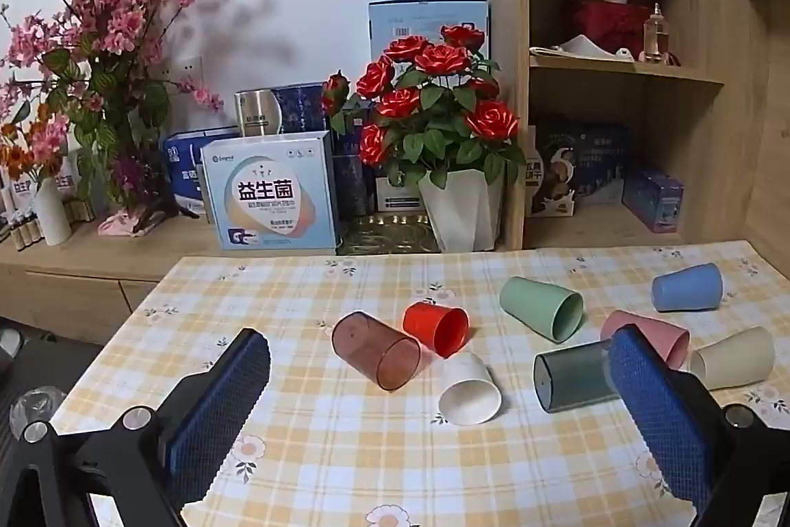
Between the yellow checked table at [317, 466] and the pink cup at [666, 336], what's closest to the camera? The yellow checked table.
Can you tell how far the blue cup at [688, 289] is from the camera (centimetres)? 54.2 centimetres.
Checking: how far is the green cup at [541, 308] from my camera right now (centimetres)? 52.0 centimetres.
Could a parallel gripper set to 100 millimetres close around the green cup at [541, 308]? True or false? True.
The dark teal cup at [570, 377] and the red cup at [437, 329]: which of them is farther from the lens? The red cup.
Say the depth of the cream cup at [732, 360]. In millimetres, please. 385 millimetres.
